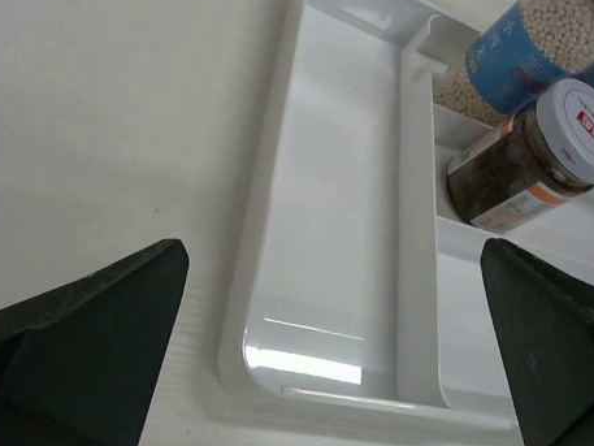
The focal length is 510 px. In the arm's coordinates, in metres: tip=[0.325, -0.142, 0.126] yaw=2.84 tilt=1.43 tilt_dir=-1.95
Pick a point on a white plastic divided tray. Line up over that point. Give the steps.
White plastic divided tray: pixel (359, 307)
Going straight down, the gripper lands at: (247, 318)
Offset right in the image ≈ 0.071 m
Offset up in the image ≈ 0.025 m
Image right, in the arm's axes = (cos(yaw), sin(yaw)) = (cos(2.84), sin(2.84)) = (-0.955, 0.297)
Image up, in the arm's axes = (-sin(yaw), cos(yaw)) = (-0.297, -0.955)
Move = offset right · image right + offset up · image up = 0.071 · (-0.955, 0.297) + 0.025 · (-0.297, -0.955) = (-0.075, -0.003) m
Target = tip + move = (0.325, -0.142) + (-0.075, -0.003) = (0.250, -0.145) m
Length of the move = √((-0.075)² + (-0.003)²) = 0.075 m
Lined up before moving (within 0.02 m)? 0.075 ≥ 0.02, so no
